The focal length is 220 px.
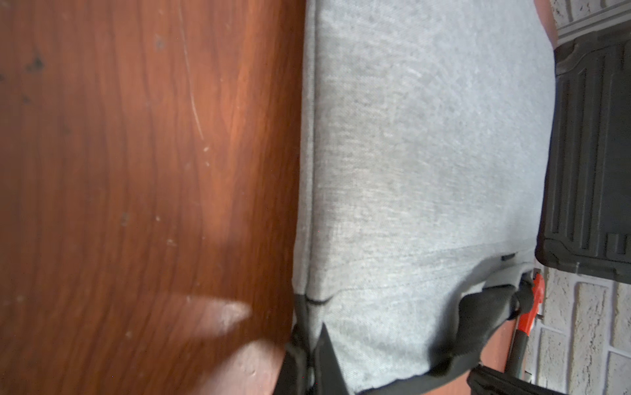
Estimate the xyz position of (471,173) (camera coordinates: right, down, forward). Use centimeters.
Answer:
(10.4, -1.6, 14.3)

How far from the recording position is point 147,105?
0.235 feet

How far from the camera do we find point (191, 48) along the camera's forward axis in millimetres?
78

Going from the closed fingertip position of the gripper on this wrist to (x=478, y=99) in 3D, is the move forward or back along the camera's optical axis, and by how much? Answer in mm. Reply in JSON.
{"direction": "forward", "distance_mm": 47}

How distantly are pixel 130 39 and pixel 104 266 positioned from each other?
66 millimetres

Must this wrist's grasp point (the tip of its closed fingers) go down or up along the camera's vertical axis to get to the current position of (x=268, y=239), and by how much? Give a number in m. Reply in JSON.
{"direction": "up", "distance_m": 0.034}

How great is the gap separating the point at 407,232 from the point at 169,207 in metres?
0.102

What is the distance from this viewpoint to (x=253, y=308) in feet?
0.320

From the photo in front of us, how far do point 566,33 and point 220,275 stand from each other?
829mm

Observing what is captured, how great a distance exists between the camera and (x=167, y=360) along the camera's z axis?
79 millimetres

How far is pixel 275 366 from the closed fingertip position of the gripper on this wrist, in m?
0.032

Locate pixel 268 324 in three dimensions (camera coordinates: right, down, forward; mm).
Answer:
(-20, 53, 102)

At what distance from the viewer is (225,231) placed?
0.290 ft

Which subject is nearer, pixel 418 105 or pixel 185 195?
pixel 185 195

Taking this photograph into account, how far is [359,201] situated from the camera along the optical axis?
9.6cm

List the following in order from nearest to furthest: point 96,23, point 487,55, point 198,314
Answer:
point 96,23 → point 198,314 → point 487,55

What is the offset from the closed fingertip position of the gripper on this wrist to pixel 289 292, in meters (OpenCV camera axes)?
(-0.011, -0.009, 0.012)

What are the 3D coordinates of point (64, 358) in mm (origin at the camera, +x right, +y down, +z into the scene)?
(-72, 43, 64)

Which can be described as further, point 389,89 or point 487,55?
point 487,55

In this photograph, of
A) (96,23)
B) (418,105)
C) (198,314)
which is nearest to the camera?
(96,23)

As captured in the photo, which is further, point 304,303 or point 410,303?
point 410,303

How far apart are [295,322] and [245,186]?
0.186 feet

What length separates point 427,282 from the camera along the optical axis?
0.417 feet

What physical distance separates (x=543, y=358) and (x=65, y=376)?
808 mm

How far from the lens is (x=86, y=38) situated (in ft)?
0.205

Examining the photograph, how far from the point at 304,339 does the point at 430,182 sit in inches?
3.64

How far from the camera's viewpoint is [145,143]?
72 millimetres
